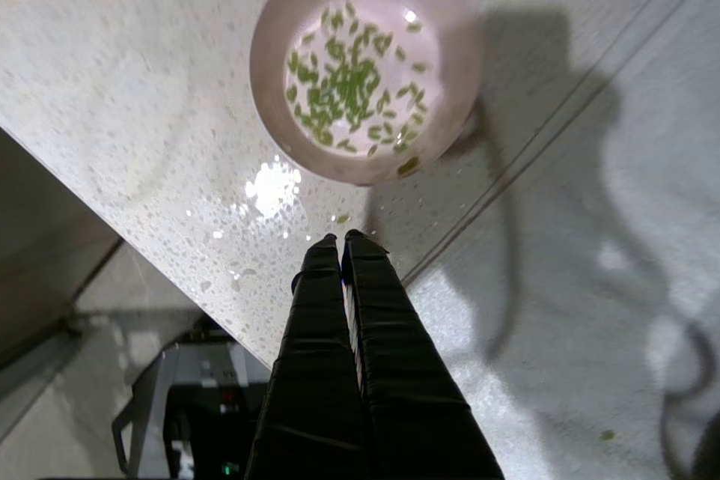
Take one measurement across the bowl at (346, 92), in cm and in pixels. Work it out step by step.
Real size ≈ 13.3 cm
Endpoints: (252, 92), (477, 92)
Apparent size = 477 − 252 = 225 px
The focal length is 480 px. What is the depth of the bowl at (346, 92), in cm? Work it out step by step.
Depth = focal length × real size / apparent size = 480 × 13.3 / 225 = 28.4 cm
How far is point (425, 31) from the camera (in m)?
0.279
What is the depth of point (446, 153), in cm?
29.4
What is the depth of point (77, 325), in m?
1.364
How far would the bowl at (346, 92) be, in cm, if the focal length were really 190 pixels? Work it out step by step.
Depth = focal length × real size / apparent size = 190 × 13.3 / 225 = 11.2 cm
